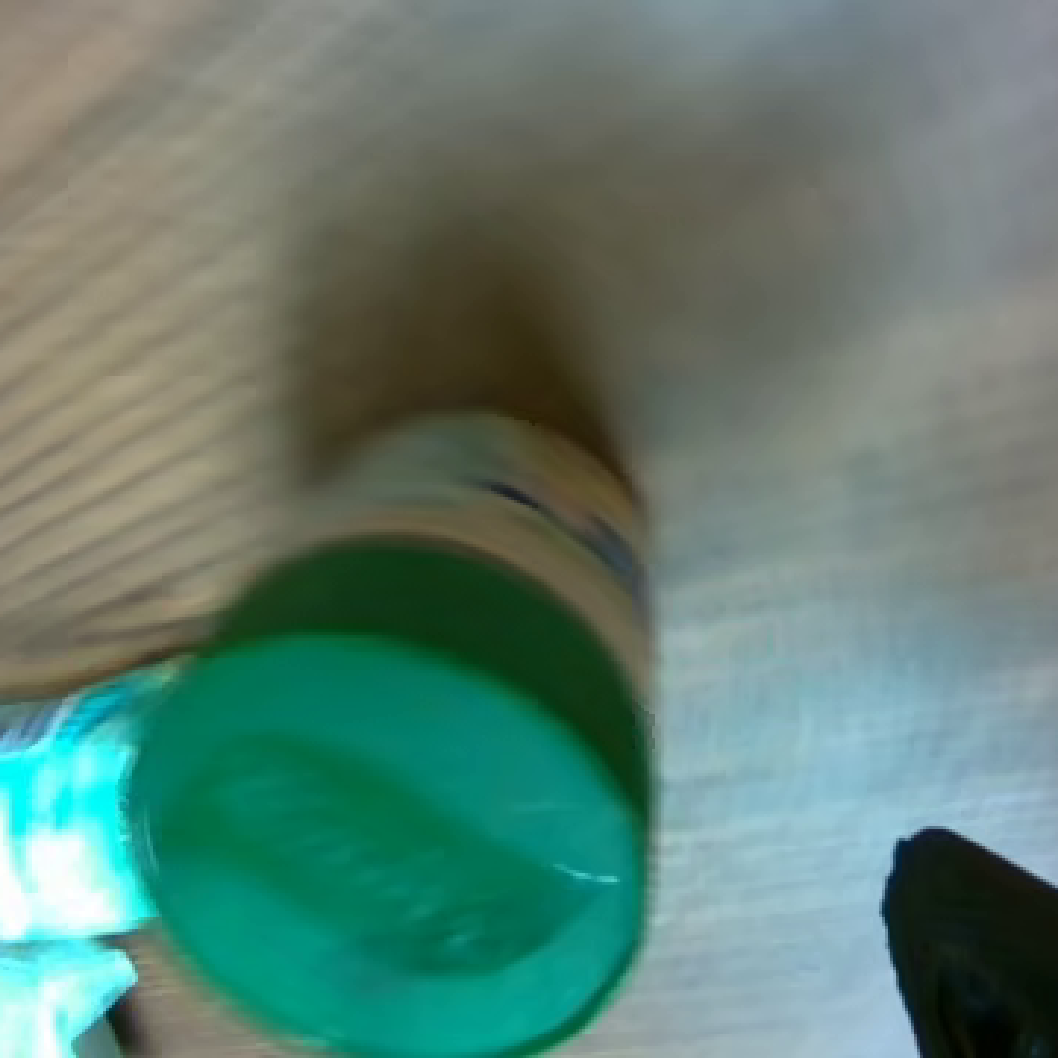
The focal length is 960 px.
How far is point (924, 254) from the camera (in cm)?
14.9
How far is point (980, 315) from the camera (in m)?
0.15
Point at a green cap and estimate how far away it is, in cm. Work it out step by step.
Location: (395, 792)
Endpoints: (130, 799), (648, 799)
Size in pixels = 648 − 130 = 518 px
True size ≈ 6.1 cm
Depth = focal length × true size / size in pixels = 960 × 6.1 / 518 = 11.3 cm
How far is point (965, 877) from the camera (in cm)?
8.5
